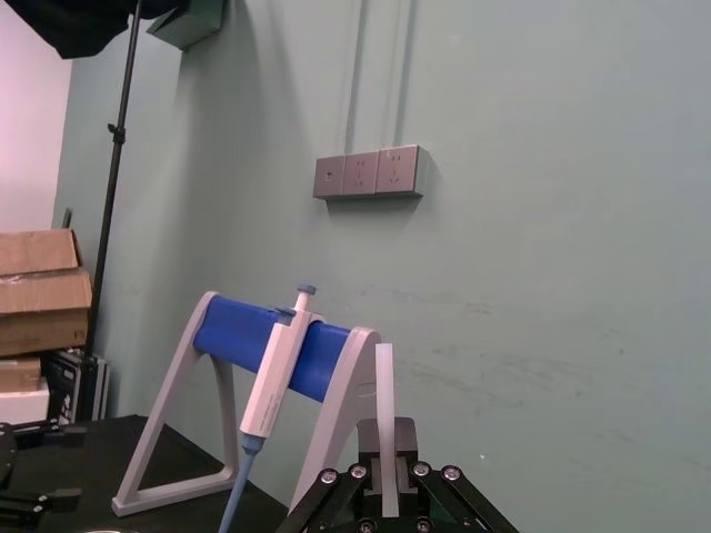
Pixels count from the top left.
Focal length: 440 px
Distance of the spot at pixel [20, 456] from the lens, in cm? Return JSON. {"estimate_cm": 62.1}
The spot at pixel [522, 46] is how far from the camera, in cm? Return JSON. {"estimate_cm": 72.4}
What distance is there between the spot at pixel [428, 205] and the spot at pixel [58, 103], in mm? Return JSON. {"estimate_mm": 2384}
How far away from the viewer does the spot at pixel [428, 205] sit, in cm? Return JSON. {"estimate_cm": 81.2}
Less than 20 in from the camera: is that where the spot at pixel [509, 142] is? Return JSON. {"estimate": false}
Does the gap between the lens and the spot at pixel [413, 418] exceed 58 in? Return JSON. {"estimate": false}
